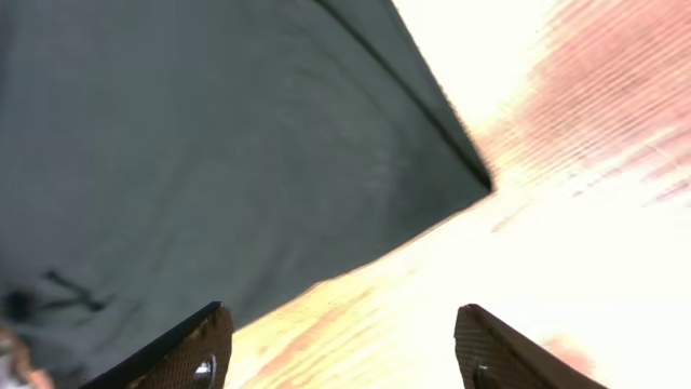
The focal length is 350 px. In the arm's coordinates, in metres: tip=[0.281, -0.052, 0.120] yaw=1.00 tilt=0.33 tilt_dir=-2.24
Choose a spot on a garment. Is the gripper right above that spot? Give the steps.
Garment: pixel (235, 146)
Where the gripper would land: (413, 173)
Error right in the image ≈ -0.124 m
Error up in the image ≈ 0.005 m
Image right, in the arm's axes = (cos(yaw), sin(yaw)) = (cos(1.00), sin(1.00)) = (0.540, 0.841)
Image up, in the arm's axes = (-sin(yaw), cos(yaw)) = (-0.841, 0.540)
Move = error right × image right + error up × image up = -0.124 × (0.540, 0.841) + 0.005 × (-0.841, 0.540) = (-0.071, -0.102) m
New position = tip + move = (0.281, -0.052) + (-0.071, -0.102) = (0.210, -0.154) m
Length of the move = √((-0.071)² + (-0.102)²) = 0.124 m
Lined up (within 0.02 m)? 0.124 ≥ 0.02, so no
